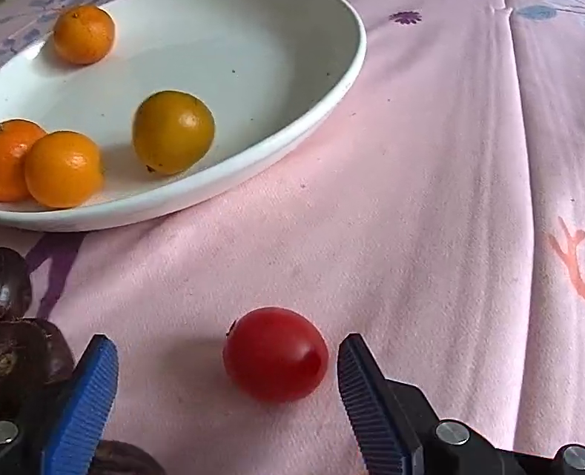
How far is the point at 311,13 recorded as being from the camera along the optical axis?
10.50 inches

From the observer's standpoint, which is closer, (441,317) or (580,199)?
(441,317)

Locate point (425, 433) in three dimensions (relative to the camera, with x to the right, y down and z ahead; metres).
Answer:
(0.026, 0.037, 0.079)

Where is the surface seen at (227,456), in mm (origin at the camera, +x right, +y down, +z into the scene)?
(-18, 66, 126)

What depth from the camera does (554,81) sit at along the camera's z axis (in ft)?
0.764

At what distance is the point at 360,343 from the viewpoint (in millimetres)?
109

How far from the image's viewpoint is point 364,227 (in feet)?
0.597

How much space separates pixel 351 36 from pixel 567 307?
0.555ft

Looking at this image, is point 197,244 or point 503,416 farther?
point 197,244

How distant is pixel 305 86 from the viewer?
239 millimetres

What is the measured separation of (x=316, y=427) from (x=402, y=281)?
0.202ft

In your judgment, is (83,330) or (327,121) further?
(327,121)

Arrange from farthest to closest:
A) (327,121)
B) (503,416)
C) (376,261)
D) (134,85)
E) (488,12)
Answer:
(488,12) → (134,85) → (327,121) → (376,261) → (503,416)

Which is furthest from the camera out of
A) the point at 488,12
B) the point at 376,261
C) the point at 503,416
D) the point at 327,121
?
the point at 488,12

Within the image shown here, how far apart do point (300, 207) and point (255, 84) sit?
3.75 inches

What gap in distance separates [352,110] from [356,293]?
0.113 metres

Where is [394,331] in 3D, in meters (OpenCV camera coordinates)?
(0.035, 0.031, 0.149)

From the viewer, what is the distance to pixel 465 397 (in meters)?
0.129

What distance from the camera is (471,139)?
20.9cm

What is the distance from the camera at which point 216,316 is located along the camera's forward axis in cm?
16.3

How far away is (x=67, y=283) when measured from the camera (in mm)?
178

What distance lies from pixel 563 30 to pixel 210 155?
0.278 meters

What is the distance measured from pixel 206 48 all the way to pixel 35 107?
0.126 m
